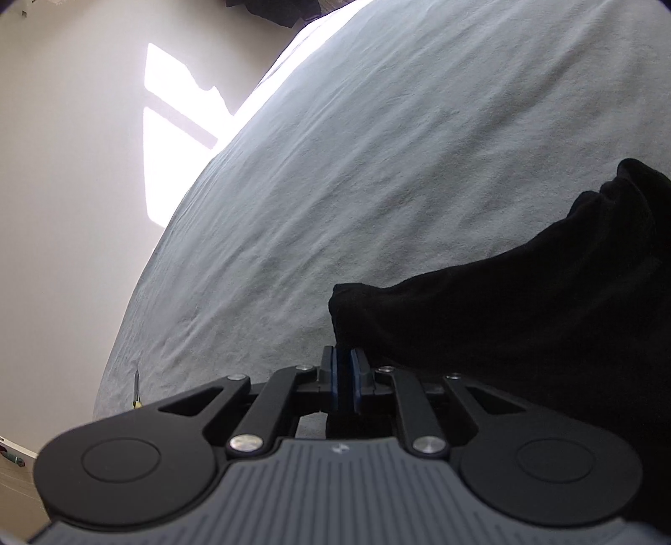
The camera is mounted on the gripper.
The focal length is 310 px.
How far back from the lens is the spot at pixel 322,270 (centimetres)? 22.9 cm.
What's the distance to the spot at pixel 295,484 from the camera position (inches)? 1.8 in.
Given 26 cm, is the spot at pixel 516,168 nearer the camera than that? Yes.
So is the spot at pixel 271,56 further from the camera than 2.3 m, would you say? No.
